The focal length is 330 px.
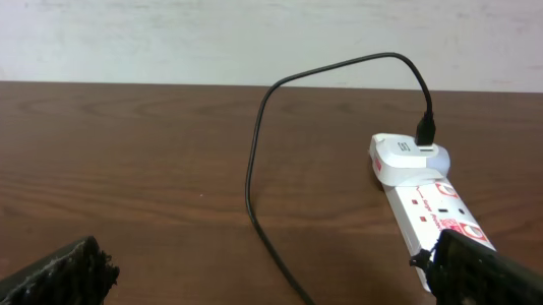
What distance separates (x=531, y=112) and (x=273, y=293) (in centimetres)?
49.6

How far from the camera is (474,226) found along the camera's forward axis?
290 mm

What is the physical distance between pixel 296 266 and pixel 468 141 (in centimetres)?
31.0

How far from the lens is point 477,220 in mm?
329

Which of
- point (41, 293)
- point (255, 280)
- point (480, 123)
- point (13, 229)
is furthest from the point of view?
point (480, 123)

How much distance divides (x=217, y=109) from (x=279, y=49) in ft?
0.517

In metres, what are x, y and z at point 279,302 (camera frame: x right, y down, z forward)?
(0.006, 0.115, 0.256)

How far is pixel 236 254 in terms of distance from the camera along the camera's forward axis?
0.961ft

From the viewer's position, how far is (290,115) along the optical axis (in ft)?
1.651

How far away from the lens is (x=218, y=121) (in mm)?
487

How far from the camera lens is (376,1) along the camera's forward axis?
20.58 inches

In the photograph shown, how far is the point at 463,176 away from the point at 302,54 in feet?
1.058

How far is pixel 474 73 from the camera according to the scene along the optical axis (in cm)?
58.2

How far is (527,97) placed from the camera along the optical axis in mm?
558

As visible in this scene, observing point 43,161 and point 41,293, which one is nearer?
point 41,293

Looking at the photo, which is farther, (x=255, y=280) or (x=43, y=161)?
(x=43, y=161)

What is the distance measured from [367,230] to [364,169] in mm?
95

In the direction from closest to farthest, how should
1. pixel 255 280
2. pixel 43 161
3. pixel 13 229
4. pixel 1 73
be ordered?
pixel 255 280 < pixel 13 229 < pixel 43 161 < pixel 1 73

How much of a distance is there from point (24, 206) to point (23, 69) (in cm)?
41.1

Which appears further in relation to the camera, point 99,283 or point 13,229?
point 13,229

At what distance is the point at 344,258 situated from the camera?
28.9cm

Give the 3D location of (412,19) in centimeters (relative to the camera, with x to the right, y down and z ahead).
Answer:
(22.9, -21.6, 53.6)

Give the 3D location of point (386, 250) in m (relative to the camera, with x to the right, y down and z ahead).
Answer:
(0.102, 0.087, 0.296)
